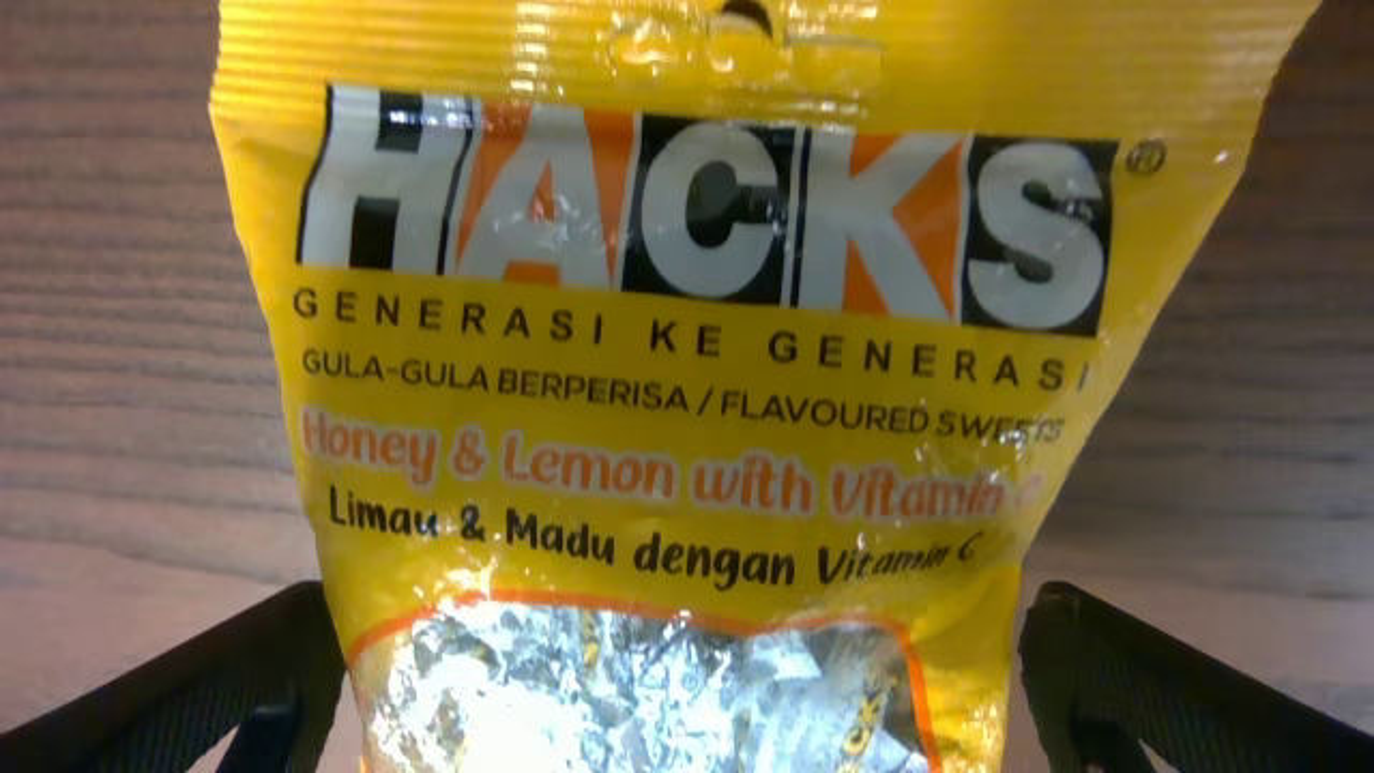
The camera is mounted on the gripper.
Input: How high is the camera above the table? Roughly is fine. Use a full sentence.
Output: The lens's height over the table is 10 centimeters.
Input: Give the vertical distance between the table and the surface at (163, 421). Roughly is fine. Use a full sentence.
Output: The surface at (163, 421) is 0 centimeters above the table.
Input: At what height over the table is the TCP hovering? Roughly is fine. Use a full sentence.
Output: The fingertips are 2 centimeters off the table.
